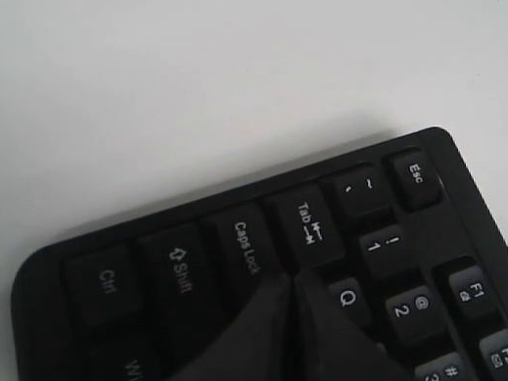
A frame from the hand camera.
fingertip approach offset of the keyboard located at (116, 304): 0.3 inches.
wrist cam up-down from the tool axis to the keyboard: 0.1 inches up.
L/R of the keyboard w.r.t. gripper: Left.
